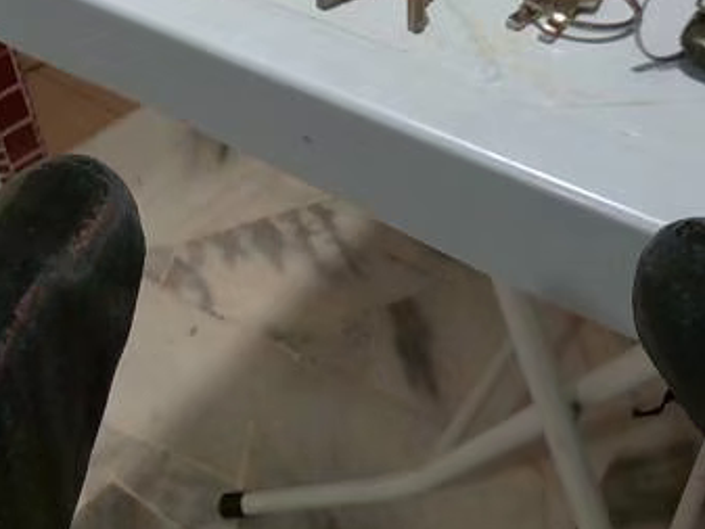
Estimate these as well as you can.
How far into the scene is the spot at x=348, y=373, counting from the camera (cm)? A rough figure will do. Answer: approximately 104 centimetres
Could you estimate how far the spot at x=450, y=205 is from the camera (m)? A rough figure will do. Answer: approximately 0.25 metres
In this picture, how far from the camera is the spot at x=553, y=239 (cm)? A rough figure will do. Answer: approximately 24 centimetres
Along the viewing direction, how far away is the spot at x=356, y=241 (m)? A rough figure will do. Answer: approximately 1.19 metres
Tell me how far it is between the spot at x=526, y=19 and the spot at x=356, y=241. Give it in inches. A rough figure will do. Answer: approximately 36 inches
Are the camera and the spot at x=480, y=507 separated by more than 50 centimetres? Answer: yes
